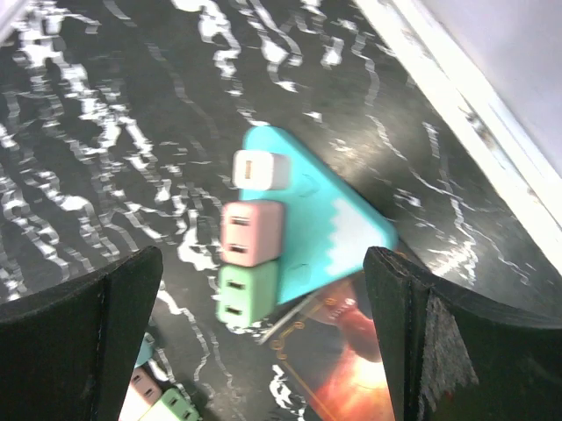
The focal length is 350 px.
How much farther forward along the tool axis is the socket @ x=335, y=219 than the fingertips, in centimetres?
6.7

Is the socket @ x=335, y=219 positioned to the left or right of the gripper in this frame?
right

